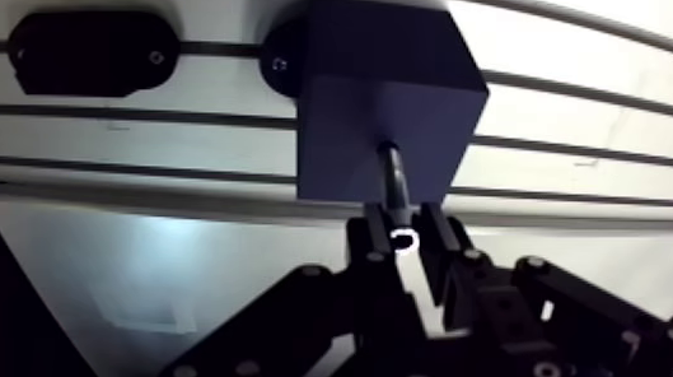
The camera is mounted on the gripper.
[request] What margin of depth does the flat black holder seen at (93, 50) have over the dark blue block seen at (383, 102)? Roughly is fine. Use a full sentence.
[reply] Along the depth axis, the flat black holder seen at (93, 50) lies beyond the dark blue block seen at (383, 102) by 31 millimeters.
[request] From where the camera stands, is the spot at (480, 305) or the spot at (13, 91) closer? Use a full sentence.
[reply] Of the spot at (480, 305) and the spot at (13, 91), the camera is closer to the spot at (480, 305).
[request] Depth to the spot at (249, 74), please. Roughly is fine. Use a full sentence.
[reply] The scene depth at the spot at (249, 74) is 264 millimeters.
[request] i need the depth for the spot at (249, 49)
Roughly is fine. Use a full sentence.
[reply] In camera coordinates, the spot at (249, 49) has a depth of 257 millimeters.
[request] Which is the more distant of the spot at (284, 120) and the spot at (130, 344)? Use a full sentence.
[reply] From the camera's viewpoint, the farther of the spot at (284, 120) and the spot at (130, 344) is the spot at (130, 344).
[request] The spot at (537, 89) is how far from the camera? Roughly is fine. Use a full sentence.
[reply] The depth of the spot at (537, 89) is 282 millimeters.
